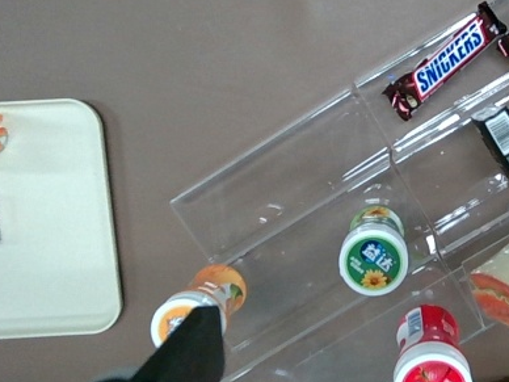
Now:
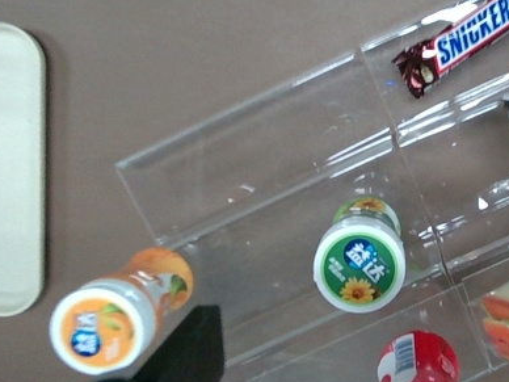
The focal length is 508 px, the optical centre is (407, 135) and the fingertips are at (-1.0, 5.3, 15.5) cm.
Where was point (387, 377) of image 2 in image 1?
[403, 340]
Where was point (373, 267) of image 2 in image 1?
[383, 260]
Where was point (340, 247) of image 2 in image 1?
[357, 248]
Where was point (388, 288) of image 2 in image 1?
[397, 274]
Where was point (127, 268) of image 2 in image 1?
[196, 282]
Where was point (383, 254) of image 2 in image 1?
[390, 249]
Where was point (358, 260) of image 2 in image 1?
[372, 256]
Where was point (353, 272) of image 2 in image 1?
[369, 266]
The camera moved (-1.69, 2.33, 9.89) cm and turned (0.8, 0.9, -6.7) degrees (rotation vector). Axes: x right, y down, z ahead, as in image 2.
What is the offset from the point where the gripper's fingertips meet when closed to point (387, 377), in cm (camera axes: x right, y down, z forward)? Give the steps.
Same point in image 1: (403, 340)
Lens distortion: small
With the camera's turn undone = (403, 340) rotated by (-0.8, -0.9, 6.7) degrees = (371, 346)
Parallax in y = 346 - 377 = -31 px
Pixels from centre = 346 - 135 = 211 px
Depth = (focal length * move down - pixels from centre * move ahead) / parallax = (508 * 2.33 - 211 * 9.89) / (-31) = (1183.64 - 2086.79) / (-31) = -903.15 / (-31) = 29.1 cm
Right of the camera = (x - centre x) * depth / focal length = (387 - 407) * 29.1 / 508 = -1.1 cm
Down from the camera = (y - centre y) * depth / focal length = (377 - 135) * 29.1 / 508 = 13.9 cm
From the fingertips = (right, down, depth) - fingertips = (-1.1, 13.9, 29.1) - (-1.0, 5.3, 15.5) = (-0.1, 8.6, 13.6) cm
Between the fingers? no
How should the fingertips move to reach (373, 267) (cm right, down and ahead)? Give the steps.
Same point in image 1: (383, 260)
Lens distortion: small
With the camera's turn undone = (383, 260) rotated by (-0.8, -0.9, 6.7) degrees = (360, 264)
Parallax in x = 360 - 373 = -13 px
Pixels from centre = 360 - 407 = -47 px
Depth = (focal length * move right - pixels from centre * move ahead) / parallax = (508 * (-1.69) - (-47) * 9.89) / (-13) = (-858.52 - (-464.83)) / (-13) = -393.69 / (-13) = 30.3 cm
Right of the camera = (x - centre x) * depth / focal length = (373 - 407) * 30.3 / 508 = -2.0 cm
Down from the camera = (y - centre y) * depth / focal length = (267 - 135) * 30.3 / 508 = 7.9 cm
From the fingertips = (right, down, depth) - fingertips = (-2.0, 7.9, 30.3) - (-1.0, 5.3, 15.5) = (-1.0, 2.6, 14.8) cm
Between the fingers? no
